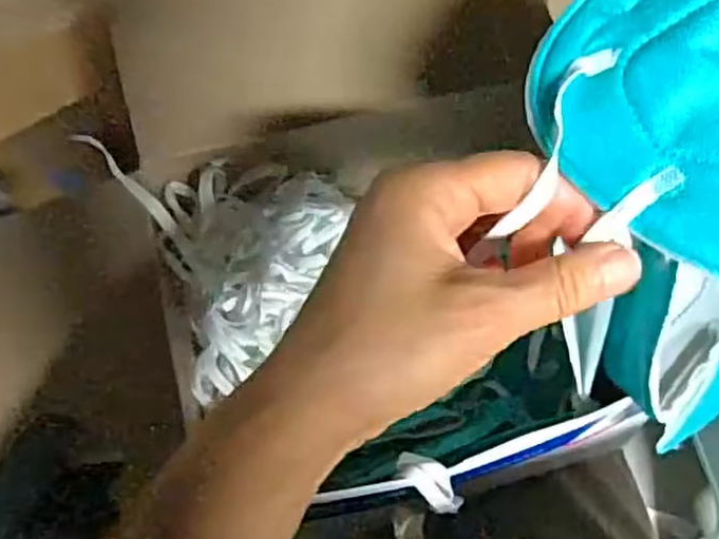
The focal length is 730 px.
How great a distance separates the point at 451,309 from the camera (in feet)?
0.732

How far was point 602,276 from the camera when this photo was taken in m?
0.237

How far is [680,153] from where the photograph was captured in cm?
23.9

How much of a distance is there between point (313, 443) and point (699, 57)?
17.8cm

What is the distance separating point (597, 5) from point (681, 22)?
0.030 m

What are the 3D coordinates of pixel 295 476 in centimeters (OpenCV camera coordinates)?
(-2.0, 6.6, 23.0)

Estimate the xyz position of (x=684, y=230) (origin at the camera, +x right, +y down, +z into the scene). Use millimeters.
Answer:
(107, -12, 234)

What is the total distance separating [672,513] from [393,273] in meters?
0.882

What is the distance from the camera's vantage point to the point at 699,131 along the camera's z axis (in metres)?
0.237

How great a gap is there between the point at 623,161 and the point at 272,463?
152 millimetres

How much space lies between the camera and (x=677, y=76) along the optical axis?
0.241m

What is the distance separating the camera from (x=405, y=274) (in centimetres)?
22.5

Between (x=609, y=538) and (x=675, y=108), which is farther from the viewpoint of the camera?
(x=609, y=538)

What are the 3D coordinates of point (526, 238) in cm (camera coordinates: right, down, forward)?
(6.1, -1.1, 26.0)

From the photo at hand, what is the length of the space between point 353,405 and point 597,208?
0.350ft

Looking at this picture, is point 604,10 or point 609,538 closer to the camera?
point 604,10

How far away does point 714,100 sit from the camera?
23.7cm

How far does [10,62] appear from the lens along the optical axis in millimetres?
674

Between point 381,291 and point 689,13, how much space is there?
0.138 metres

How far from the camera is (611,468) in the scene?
0.487 meters
